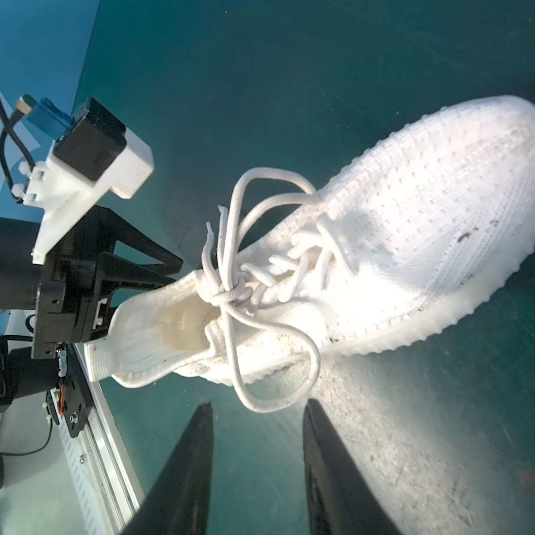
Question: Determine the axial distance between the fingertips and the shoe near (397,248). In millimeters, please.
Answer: approx. 62 mm

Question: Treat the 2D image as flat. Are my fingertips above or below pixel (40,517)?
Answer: above

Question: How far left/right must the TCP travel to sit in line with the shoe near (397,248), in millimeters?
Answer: 68 mm to the right

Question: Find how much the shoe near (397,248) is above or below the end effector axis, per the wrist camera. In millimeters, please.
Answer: 23 mm up

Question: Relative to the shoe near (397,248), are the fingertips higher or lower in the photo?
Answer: lower

